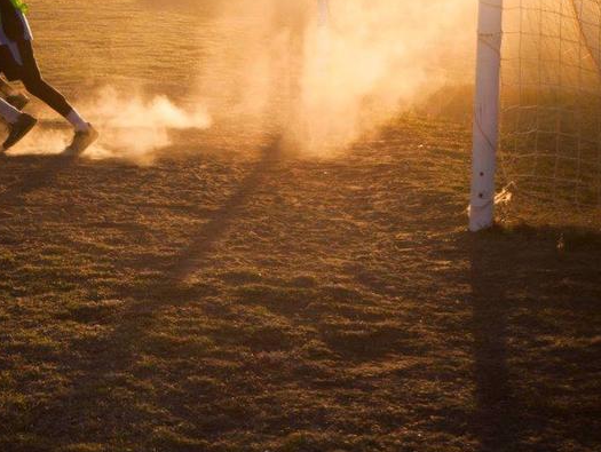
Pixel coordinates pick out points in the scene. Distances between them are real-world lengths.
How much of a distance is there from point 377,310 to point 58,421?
1.91 m

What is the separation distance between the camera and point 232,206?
7198mm

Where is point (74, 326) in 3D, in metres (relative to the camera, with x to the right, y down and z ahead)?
(-1.09, 0.49, 4.89)

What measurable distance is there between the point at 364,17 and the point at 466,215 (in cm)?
1499

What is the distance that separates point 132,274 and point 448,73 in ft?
29.8

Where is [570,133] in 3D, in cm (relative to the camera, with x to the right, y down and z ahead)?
(246, -85, 958)

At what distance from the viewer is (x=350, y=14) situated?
2172 cm

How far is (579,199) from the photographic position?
24.5 feet

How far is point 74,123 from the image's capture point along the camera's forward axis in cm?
864

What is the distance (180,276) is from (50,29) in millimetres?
13538

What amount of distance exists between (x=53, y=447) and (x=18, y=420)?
28cm

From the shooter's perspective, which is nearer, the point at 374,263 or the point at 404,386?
the point at 404,386

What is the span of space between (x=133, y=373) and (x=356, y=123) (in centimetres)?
639

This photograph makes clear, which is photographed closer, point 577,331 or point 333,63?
point 577,331

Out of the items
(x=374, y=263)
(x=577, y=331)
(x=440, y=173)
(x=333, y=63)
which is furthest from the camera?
(x=333, y=63)

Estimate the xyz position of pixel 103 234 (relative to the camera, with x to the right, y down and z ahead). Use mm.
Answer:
(-1253, 50, 6444)

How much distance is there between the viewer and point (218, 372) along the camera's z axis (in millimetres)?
4430

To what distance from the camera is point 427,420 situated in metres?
4.05

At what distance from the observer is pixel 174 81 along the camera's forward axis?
12.7 meters

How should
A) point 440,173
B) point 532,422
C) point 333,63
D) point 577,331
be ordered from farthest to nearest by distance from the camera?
point 333,63 → point 440,173 → point 577,331 → point 532,422

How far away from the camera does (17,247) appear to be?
20.0 feet

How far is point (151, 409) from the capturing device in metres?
4.06

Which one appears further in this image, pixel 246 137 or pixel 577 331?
pixel 246 137
